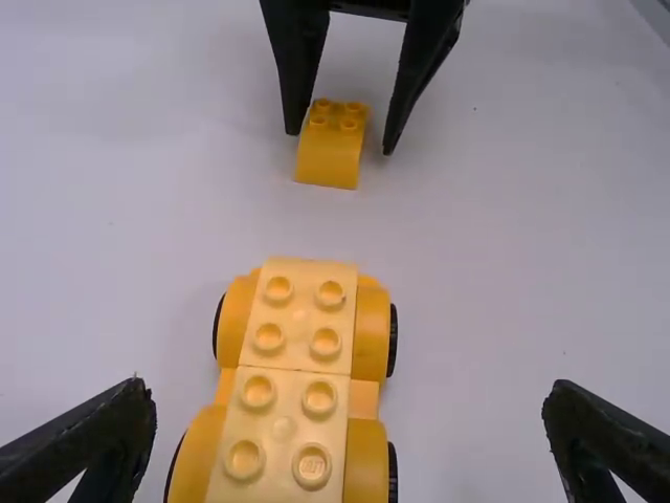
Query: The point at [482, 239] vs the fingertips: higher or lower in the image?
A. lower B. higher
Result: B
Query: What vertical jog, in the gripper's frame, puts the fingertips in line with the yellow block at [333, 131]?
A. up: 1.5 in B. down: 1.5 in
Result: A
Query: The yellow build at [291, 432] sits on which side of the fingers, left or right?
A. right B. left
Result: B
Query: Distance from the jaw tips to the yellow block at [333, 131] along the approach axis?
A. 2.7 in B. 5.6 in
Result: B
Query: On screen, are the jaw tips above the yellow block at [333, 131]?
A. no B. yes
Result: A
